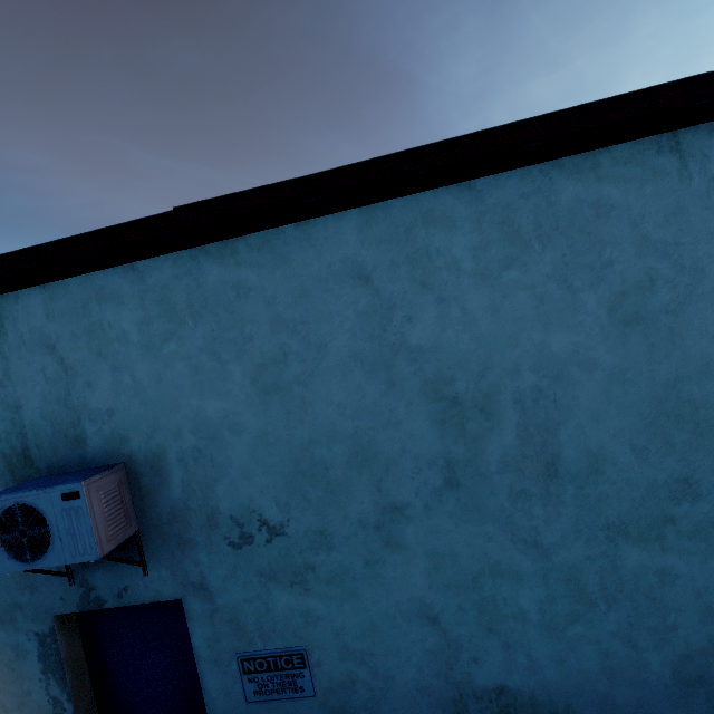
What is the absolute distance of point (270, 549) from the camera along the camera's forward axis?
2.69 m

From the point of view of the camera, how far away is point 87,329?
9.00 ft

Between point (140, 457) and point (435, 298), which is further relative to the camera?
point (140, 457)

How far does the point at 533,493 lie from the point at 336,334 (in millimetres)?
1766

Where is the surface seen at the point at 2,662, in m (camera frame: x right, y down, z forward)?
(-2.96, 2.55, 2.98)

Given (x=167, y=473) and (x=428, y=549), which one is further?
(x=167, y=473)

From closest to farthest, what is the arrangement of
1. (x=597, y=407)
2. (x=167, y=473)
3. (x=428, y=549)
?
1. (x=597, y=407)
2. (x=428, y=549)
3. (x=167, y=473)

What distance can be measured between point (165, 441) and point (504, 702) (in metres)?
3.13

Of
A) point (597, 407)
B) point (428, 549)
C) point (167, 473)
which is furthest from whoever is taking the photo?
point (167, 473)

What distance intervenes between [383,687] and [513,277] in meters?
3.13

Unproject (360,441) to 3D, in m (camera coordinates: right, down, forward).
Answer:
(0.03, 0.61, 2.57)

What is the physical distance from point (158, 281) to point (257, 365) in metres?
0.97

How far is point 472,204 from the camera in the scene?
2.41 meters

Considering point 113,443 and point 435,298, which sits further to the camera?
point 113,443

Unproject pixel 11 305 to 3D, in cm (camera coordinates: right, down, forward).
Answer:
(-271, -41, 280)

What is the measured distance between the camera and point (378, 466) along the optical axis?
257cm

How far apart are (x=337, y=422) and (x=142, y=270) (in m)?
1.85

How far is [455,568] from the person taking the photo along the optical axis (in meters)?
2.55

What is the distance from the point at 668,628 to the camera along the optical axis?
2426 millimetres

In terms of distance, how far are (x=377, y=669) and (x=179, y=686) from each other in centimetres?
176

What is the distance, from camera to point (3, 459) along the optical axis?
2.88 metres

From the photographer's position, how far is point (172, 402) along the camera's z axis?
2705 millimetres

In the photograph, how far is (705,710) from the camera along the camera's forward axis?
2.43 m
